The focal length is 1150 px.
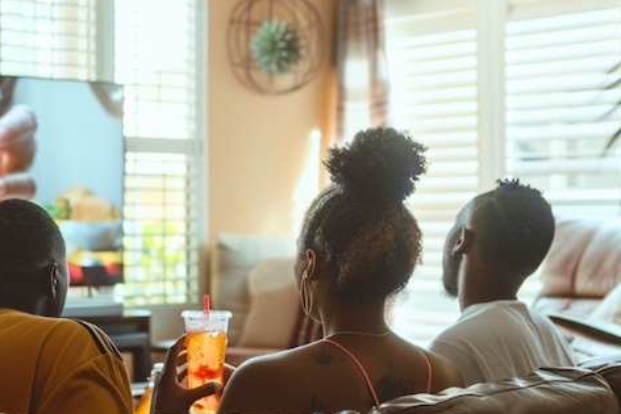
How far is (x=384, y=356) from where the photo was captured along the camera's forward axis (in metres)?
1.92

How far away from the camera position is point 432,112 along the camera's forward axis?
20.1 ft

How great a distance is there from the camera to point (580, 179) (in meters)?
5.47

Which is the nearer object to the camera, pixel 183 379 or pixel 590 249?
pixel 183 379

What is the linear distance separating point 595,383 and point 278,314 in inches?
149

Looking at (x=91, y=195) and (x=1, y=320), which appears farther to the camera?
(x=91, y=195)

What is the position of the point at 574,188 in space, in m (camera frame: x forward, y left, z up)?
(5.49, -1.24, 0.09)

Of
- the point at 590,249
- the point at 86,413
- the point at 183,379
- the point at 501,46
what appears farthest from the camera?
the point at 501,46

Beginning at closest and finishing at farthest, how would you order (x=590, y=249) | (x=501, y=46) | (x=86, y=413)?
(x=86, y=413), (x=590, y=249), (x=501, y=46)

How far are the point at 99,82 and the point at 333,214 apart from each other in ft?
11.3

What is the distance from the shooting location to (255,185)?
6.21m

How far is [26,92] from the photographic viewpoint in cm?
502

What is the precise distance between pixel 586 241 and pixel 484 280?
263 centimetres

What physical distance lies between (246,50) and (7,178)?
1.72 m

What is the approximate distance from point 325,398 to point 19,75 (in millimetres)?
3711

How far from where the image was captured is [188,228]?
5.83 m

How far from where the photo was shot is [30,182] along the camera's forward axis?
16.5 ft

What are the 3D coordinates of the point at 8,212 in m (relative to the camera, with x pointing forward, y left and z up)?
(2.15, 0.57, -0.01)

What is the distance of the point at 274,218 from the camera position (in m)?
6.30

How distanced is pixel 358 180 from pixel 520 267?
52 centimetres

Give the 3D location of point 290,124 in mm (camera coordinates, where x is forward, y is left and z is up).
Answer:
(6409, 114, 462)

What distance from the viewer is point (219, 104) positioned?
6060 millimetres

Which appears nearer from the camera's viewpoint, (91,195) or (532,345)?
(532,345)
